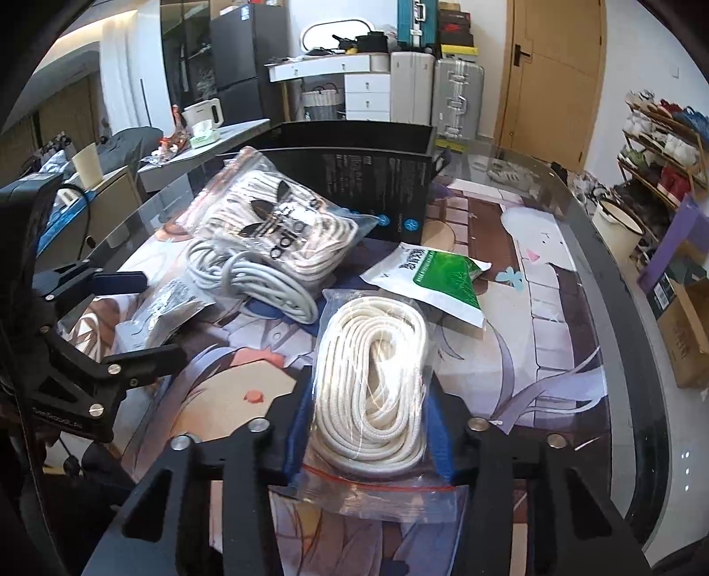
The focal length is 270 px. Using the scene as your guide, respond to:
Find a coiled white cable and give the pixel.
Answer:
(266, 279)

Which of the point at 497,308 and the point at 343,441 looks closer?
the point at 343,441

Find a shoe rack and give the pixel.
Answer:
(660,146)

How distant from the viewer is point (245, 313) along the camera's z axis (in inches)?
6.41

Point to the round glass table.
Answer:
(621, 275)

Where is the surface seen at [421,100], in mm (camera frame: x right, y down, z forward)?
(373, -1449, 1473)

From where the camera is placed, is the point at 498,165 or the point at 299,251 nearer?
the point at 299,251

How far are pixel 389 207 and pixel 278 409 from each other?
155 millimetres

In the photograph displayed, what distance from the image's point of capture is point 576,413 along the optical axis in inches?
4.48

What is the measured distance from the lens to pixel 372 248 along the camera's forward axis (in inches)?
8.04

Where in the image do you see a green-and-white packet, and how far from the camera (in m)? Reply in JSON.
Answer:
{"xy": [443, 279], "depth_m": 0.144}

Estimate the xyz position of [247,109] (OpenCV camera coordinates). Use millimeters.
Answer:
(-1039, -1708, 1718)

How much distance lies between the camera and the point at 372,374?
11.4 centimetres

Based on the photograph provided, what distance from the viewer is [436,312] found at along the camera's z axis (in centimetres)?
15.9

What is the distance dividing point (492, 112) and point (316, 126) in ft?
7.71

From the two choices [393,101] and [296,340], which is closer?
[296,340]

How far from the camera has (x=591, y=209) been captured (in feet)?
4.08

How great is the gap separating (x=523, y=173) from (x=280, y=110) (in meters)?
2.38

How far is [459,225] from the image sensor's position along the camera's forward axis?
0.23m

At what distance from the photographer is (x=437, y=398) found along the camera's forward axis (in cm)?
9.5

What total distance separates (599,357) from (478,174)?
0.30m

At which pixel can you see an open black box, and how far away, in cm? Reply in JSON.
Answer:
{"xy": [355, 173], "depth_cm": 17.3}
